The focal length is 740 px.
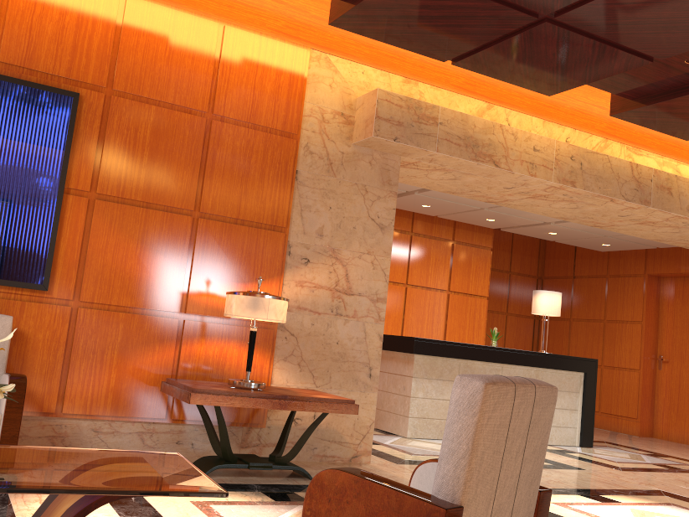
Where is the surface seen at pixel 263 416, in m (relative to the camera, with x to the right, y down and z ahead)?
(-0.65, 1.27, 5.97)

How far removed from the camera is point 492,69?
5.91m

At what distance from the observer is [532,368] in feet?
31.1

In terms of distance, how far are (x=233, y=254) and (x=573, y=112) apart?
161 inches

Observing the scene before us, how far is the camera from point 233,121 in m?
5.98

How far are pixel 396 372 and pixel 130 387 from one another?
4.13m

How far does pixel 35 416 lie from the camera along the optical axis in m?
5.17

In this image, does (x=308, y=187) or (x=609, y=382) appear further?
(x=609, y=382)

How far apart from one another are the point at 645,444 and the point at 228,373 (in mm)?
7844

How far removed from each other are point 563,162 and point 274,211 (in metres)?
3.00

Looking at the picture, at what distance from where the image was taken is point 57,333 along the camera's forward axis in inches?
206

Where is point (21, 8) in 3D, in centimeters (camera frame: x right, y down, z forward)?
(-232, -179, 520)

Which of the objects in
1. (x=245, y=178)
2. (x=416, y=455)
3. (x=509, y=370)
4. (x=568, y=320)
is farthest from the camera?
(x=568, y=320)

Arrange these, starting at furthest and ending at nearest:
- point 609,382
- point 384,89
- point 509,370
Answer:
1. point 609,382
2. point 509,370
3. point 384,89

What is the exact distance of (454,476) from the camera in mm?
2318

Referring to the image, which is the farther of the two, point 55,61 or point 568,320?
point 568,320

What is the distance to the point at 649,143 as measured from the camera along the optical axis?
837 centimetres

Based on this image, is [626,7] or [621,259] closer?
[626,7]

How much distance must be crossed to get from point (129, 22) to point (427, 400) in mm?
5350

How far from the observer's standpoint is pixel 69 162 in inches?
209

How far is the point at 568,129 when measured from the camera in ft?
25.6

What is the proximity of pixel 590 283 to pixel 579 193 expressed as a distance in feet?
21.9

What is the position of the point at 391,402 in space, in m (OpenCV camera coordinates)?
(0.56, 1.72, 8.94)
